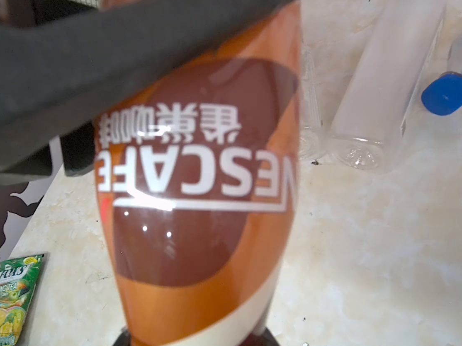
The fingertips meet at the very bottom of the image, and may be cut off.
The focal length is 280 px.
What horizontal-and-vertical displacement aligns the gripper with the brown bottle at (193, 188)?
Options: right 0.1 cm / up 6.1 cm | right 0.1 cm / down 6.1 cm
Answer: right 0.1 cm / up 6.1 cm
